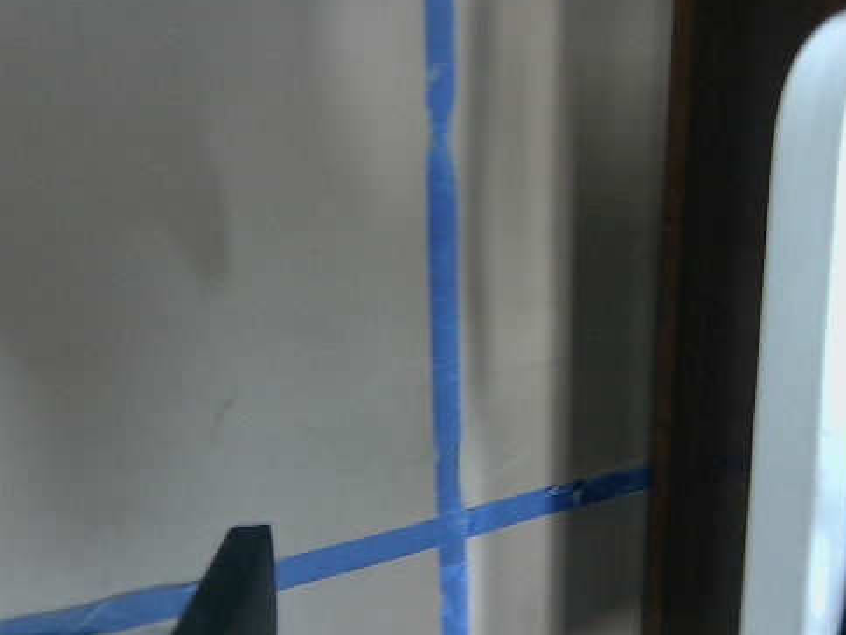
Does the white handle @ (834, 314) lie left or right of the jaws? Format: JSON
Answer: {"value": "right"}
